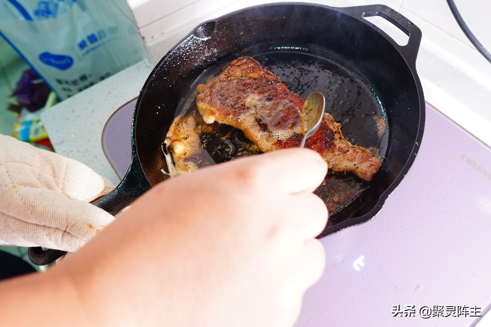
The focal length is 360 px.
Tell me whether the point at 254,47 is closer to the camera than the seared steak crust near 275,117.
no
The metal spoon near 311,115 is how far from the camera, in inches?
approx. 12 in
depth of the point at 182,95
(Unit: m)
approx. 0.36 m
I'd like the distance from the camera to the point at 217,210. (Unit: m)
approx. 0.15 m
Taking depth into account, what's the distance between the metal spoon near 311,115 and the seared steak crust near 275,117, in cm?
approx. 4 cm
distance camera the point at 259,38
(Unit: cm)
approx. 38 cm
